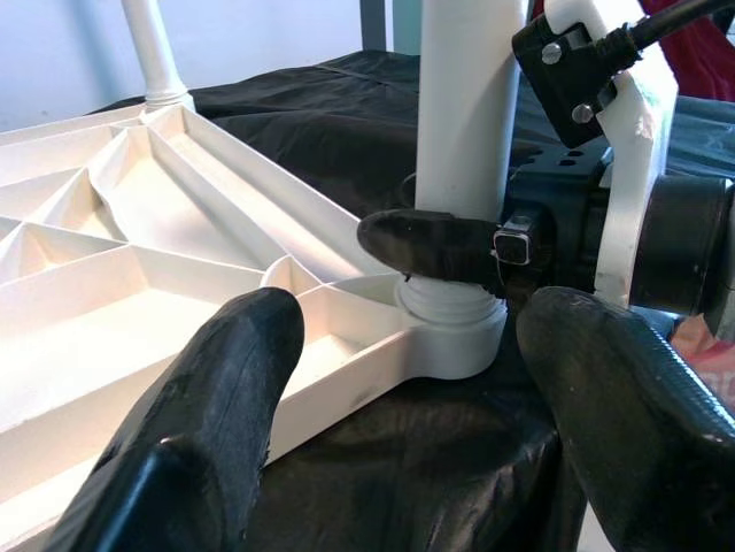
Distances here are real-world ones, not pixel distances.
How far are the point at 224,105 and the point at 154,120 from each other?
0.11 metres

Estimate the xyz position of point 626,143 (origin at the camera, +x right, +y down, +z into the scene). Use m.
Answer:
(0.076, -0.042, 0.142)

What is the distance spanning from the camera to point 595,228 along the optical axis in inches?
6.29

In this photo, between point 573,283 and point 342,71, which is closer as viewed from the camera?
point 573,283

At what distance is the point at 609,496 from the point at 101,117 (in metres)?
0.51

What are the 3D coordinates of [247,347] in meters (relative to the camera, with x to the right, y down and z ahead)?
(-0.019, 0.010, 0.073)

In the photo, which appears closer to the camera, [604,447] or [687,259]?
[604,447]

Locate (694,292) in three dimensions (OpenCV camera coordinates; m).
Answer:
(0.100, 0.003, 0.148)

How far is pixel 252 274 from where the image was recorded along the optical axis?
9.05 inches

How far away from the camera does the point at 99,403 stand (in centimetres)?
16.6

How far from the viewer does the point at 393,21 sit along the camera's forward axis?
33.28 inches

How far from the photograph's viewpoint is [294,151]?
422 mm

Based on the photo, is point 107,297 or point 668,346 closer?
point 668,346

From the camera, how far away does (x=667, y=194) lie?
0.15 m

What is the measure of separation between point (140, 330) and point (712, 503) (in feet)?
0.76

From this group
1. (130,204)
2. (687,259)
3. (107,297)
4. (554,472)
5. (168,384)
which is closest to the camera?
(168,384)

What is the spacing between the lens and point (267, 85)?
65.9 centimetres

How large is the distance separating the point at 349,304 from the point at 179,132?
340mm

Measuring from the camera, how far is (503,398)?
0.20 m

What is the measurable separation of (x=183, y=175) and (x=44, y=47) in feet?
1.02

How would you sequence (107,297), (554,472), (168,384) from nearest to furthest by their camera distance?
(168,384)
(554,472)
(107,297)

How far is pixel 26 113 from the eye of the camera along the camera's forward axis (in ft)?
1.71

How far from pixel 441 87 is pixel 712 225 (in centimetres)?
9.5
